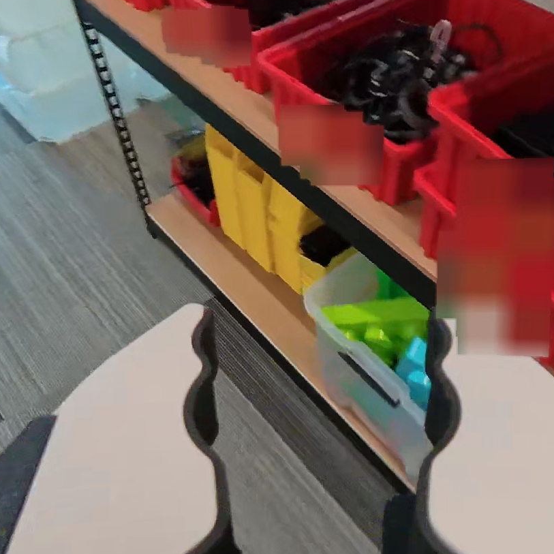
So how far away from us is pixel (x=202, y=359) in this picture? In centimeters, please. Somewhere near 10.4 cm.
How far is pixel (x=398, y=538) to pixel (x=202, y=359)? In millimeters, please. The distance is about 666 mm.
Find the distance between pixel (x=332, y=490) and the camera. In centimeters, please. Somewhere near 113.1 cm.
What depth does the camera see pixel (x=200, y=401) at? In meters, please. Estimated at 0.096 m.
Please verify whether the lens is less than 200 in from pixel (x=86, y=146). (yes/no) yes
